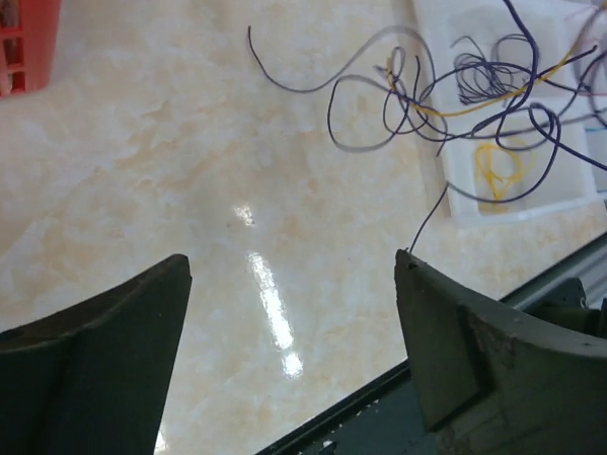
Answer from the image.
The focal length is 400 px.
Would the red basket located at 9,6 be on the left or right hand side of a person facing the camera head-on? right
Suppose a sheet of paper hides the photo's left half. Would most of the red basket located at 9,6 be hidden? yes
